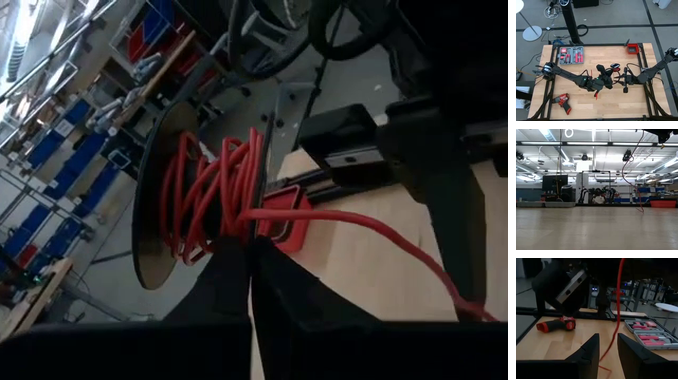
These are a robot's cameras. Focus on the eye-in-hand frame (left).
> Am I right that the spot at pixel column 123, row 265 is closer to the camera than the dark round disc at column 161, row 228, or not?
no
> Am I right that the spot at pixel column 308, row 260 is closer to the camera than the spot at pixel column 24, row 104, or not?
yes
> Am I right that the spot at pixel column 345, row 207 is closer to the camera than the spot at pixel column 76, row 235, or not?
yes
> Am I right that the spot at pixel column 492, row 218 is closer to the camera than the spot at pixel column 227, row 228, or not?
no
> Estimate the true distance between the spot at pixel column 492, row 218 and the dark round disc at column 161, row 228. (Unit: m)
approximately 0.405 m
